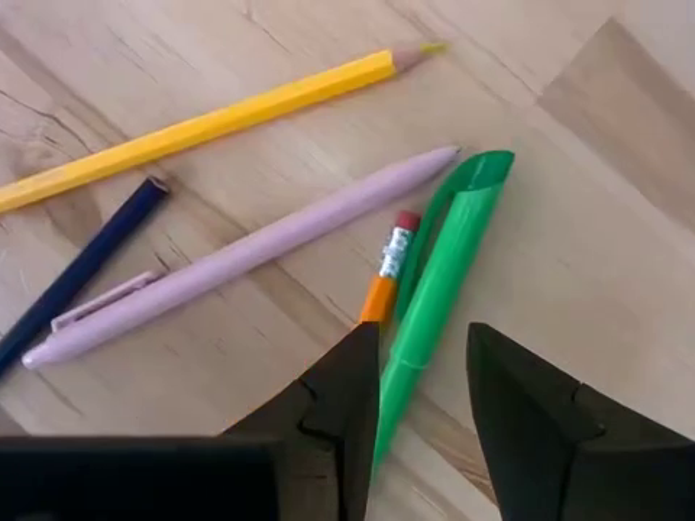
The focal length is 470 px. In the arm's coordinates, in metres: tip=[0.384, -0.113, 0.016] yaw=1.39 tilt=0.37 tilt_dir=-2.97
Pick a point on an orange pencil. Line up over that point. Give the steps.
Orange pencil: pixel (382, 288)
Spot straight below the gripper: (435, 332)
Error right in the image ≈ -0.015 m
Error up in the image ≈ 0.012 m
Image right, in the arm's axes = (cos(yaw), sin(yaw)) = (cos(1.39), sin(1.39)) = (0.180, 0.984)
Image up, in the arm's axes = (-sin(yaw), cos(yaw)) = (-0.984, 0.180)
Move = error right · image right + error up · image up = -0.015 · (0.180, 0.984) + 0.012 · (-0.984, 0.180) = (-0.015, -0.013) m
Target = tip + move = (0.384, -0.113) + (-0.015, -0.013) = (0.369, -0.126) m
Length of the move = √((-0.015)² + (-0.013)²) = 0.01985 m
Lined up before moving (within 0.02 m)? 0.01985 < 0.02, so yes
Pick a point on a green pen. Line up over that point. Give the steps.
Green pen: pixel (469, 190)
Spot straight below the gripper: (435, 332)
Error right in the image ≈ 0.009 m
Error up in the image ≈ 0.039 m
Image right, in the arm's axes = (cos(yaw), sin(yaw)) = (cos(1.39), sin(1.39)) = (0.180, 0.984)
Image up, in the arm's axes = (-sin(yaw), cos(yaw)) = (-0.984, 0.180)
Move = error right · image right + error up · image up = 0.009 · (0.180, 0.984) + 0.039 · (-0.984, 0.180) = (-0.037, 0.016) m
Target = tip + move = (0.384, -0.113) + (-0.037, 0.016) = (0.347, -0.097) m
Length of the move = √((-0.037)² + 0.016²) = 0.040 m
Lined up before moving (within 0.02 m)? 0.040 ≥ 0.02, so no
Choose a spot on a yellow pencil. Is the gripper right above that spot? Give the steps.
Yellow pencil: pixel (382, 64)
Spot straight below the gripper: (435, 332)
Error right in the image ≈ -0.015 m
Error up in the image ≈ 0.077 m
Image right, in the arm's axes = (cos(yaw), sin(yaw)) = (cos(1.39), sin(1.39)) = (0.180, 0.984)
Image up, in the arm's axes = (-sin(yaw), cos(yaw)) = (-0.984, 0.180)
Move = error right · image right + error up · image up = -0.015 · (0.180, 0.984) + 0.077 · (-0.984, 0.180) = (-0.078, -0.001) m
Target = tip + move = (0.384, -0.113) + (-0.078, -0.001) = (0.306, -0.114) m
Length of the move = √((-0.078)² + (-0.001)²) = 0.078 m
Lined up (within 0.02 m)? 0.078 ≥ 0.02, so no
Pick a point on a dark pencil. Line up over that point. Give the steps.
Dark pencil: pixel (139, 207)
Spot straight below the gripper: (435, 332)
Error right in the image ≈ -0.091 m
Error up in the image ≈ 0.037 m
Image right, in the arm's axes = (cos(yaw), sin(yaw)) = (cos(1.39), sin(1.39)) = (0.180, 0.984)
Image up, in the arm's axes = (-sin(yaw), cos(yaw)) = (-0.984, 0.180)
Move = error right · image right + error up · image up = -0.091 · (0.180, 0.984) + 0.037 · (-0.984, 0.180) = (-0.053, -0.083) m
Target = tip + move = (0.384, -0.113) + (-0.053, -0.083) = (0.331, -0.196) m
Length of the move = √((-0.053)² + (-0.083)²) = 0.098 m
Lined up before moving (within 0.02 m)? 0.098 ≥ 0.02, so no
